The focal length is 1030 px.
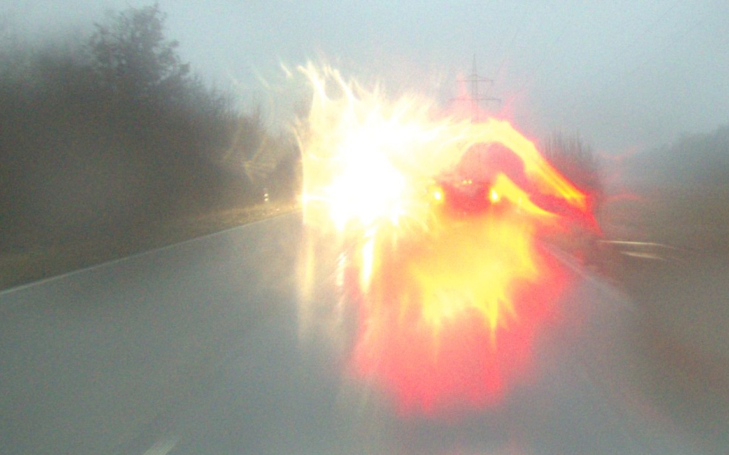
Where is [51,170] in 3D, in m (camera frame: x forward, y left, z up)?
(27.00, 7.90, 1.39)

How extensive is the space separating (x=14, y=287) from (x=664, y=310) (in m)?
8.39

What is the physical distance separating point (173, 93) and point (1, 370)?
1198 inches

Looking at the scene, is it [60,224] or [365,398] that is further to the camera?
[60,224]

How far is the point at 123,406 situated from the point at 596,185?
1482 inches

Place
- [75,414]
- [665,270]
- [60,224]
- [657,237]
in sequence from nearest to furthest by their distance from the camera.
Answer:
[75,414], [665,270], [657,237], [60,224]

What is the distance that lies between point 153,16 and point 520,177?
14.4 metres

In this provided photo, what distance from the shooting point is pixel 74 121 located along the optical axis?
28619 millimetres

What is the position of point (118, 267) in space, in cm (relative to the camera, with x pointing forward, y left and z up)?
(1769, 407, -62)

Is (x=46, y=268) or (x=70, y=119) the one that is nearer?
(x=46, y=268)

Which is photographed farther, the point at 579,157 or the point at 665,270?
the point at 579,157

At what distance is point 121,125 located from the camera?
36.2 metres

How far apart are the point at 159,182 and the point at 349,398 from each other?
31.8 meters

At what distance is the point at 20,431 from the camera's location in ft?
20.9

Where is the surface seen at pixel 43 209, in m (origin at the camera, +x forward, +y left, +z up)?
(26.72, 7.99, 0.46)

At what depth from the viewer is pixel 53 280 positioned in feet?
49.3

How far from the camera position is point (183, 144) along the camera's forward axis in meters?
45.0

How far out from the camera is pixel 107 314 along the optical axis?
11309mm

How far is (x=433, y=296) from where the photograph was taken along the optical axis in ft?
66.0

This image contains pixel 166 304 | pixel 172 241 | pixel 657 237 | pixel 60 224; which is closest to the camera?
pixel 166 304

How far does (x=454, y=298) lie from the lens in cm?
1990

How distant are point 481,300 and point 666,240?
498 cm

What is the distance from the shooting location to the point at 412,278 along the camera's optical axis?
20030 millimetres
